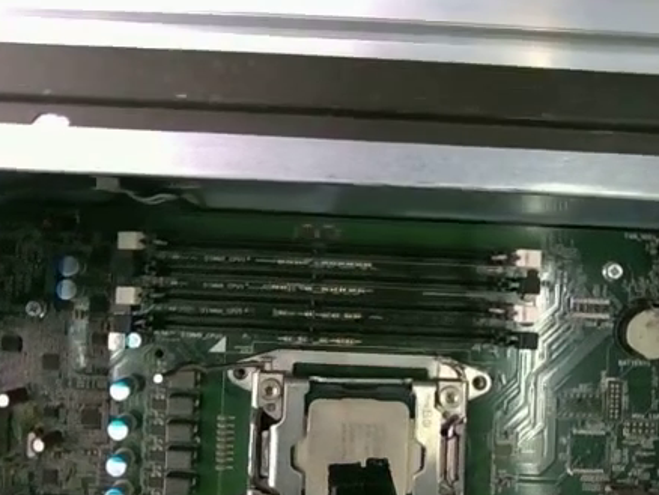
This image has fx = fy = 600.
[INFO] distance from camera to pixel (274, 182): 9.0 cm
[INFO] distance camera to the cpu cover at (258, 444): 22.7 cm
[INFO] camera range gap pixel (294, 396) over pixel (110, 140): 13.7 cm
[INFO] pixel (185, 94) camera depth: 8.6 cm
